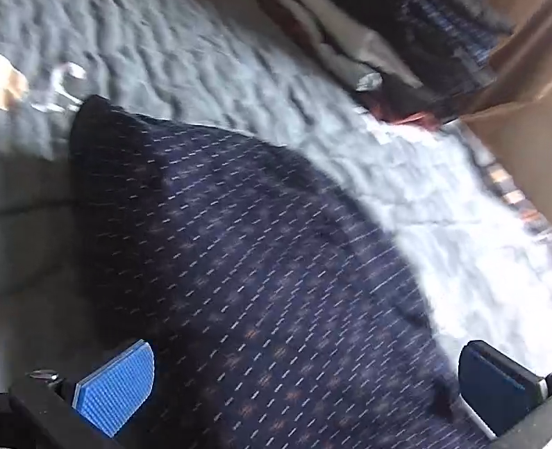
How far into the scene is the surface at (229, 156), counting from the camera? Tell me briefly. Depth: 0.316 m.
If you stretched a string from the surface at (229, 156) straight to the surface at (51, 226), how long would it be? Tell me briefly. 0.115 m
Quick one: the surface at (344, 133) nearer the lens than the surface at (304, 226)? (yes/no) no
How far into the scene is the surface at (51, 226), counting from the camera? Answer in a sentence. I'd estimate 0.271 m.
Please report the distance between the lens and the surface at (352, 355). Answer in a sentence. I'd estimate 0.252 m.
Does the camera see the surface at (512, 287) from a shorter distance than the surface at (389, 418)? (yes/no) no
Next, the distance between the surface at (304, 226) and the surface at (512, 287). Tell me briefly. Just about 0.365 m.
